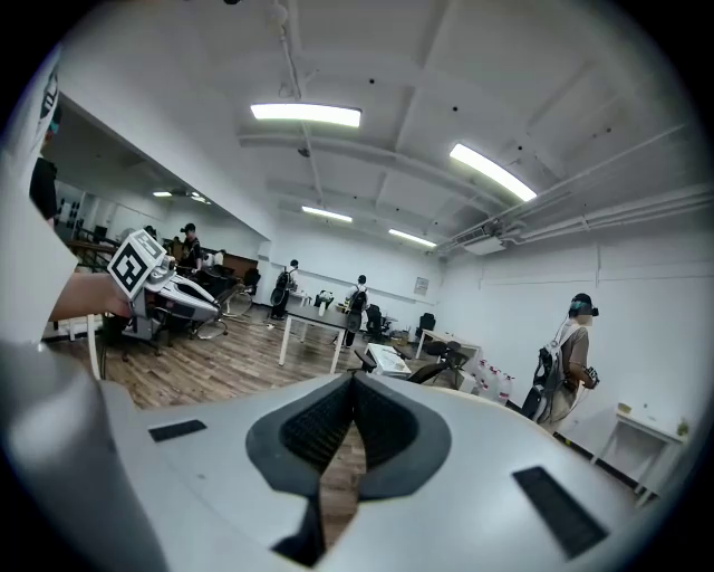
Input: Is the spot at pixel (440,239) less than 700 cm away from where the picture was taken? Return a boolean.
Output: True
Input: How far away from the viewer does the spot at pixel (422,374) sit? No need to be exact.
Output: 104 cm.
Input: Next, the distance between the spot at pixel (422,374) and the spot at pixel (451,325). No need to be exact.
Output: 388 cm.
